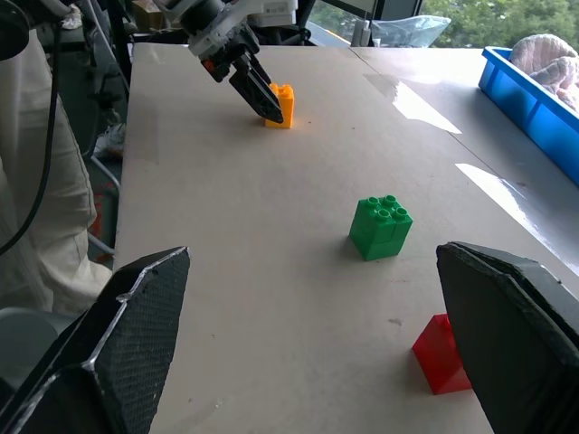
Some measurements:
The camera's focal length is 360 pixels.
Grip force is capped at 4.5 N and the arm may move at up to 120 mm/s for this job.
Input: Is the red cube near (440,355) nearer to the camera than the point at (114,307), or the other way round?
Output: the point at (114,307)
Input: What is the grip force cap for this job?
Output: The grip force is capped at 4.5 N.
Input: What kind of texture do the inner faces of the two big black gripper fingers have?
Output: They have a fine, grid-like texture.
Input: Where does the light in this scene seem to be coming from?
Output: Daylight seems to come in through the windows at the top of the picture, leaving bright patches on the table.
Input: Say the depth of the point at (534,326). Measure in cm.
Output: 6.2 centimetres
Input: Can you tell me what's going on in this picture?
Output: Two black gripper fingers frame a table with green and red toy blocks, while another robotic gripper reaches for an orange block near the far edge.
